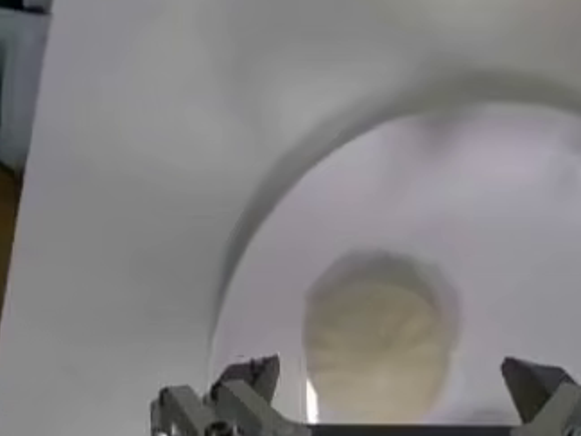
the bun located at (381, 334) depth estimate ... 13.1 inches
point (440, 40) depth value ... 13.6 inches
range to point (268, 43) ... 13.9 inches
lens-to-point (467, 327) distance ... 13.1 inches
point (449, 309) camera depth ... 13.1 inches
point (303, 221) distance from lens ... 12.9 inches
